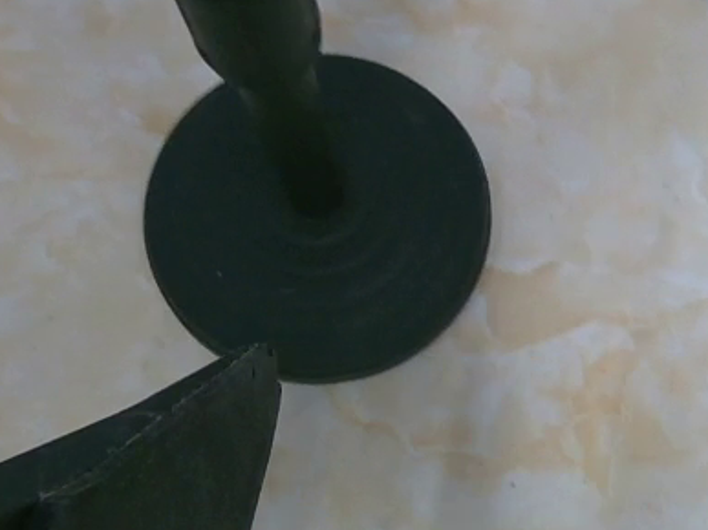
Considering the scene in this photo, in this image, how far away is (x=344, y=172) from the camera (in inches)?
9.76

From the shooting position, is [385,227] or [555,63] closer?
[385,227]

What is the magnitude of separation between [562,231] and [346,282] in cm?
7.5

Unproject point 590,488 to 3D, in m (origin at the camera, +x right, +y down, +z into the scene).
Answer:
(0.073, 0.070, 0.236)

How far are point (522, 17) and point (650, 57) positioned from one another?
4.9 centimetres

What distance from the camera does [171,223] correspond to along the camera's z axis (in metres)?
0.253

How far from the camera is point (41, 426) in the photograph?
0.256 m

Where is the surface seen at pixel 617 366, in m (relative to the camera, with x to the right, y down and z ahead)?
(0.085, 0.033, 0.245)

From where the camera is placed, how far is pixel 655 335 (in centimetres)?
24.7

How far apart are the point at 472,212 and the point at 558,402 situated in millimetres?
67

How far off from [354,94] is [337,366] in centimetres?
8.9

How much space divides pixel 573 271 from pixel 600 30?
94mm

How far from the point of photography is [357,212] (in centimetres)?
25.0

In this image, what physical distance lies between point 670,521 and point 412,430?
85mm

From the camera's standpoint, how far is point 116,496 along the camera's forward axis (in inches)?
3.72

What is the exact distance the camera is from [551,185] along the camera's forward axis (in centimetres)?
26.5

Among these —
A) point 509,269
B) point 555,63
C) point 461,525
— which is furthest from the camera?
point 555,63

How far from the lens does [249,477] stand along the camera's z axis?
140mm

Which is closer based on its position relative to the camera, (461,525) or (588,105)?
(461,525)

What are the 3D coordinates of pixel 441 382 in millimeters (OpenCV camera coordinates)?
(28, 37, 249)

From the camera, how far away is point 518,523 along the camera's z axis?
0.235m

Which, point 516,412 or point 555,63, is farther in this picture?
point 555,63

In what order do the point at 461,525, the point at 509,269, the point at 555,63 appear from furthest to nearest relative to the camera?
the point at 555,63, the point at 509,269, the point at 461,525
